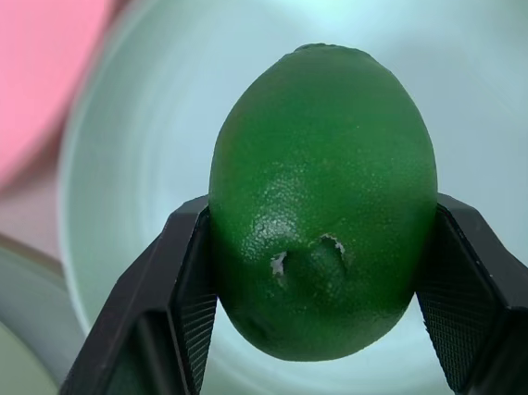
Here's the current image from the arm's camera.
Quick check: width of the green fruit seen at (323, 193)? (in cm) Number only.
4.8
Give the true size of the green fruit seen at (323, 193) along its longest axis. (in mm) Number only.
71
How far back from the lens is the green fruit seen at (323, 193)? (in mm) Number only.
67
